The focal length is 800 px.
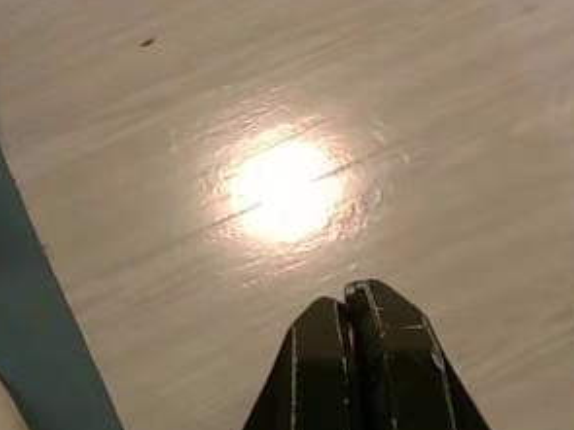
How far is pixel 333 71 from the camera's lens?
681mm

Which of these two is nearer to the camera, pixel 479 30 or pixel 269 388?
pixel 269 388

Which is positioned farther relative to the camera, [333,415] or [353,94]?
[353,94]

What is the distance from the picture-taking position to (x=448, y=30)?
681 mm

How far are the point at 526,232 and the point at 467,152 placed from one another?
0.272 feet

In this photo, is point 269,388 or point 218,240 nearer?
point 269,388

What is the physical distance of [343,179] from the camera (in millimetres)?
672

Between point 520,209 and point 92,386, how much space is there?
38.1cm

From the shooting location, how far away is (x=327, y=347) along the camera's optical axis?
0.282 ft

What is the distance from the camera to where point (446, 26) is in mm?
682

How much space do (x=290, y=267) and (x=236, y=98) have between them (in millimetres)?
152

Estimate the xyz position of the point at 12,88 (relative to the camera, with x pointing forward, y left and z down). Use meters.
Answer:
(0.692, 0.238, -0.110)

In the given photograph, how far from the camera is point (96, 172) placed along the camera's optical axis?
0.68 m

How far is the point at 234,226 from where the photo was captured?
67.1cm

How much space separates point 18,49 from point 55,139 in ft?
0.28

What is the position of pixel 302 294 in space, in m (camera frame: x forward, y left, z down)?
(0.662, -0.013, 0.067)

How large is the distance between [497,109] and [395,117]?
0.09 m

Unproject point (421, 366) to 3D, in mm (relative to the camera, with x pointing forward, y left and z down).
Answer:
(80, -14, 15)

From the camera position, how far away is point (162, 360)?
66.3 cm

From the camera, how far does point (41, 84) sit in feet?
2.27
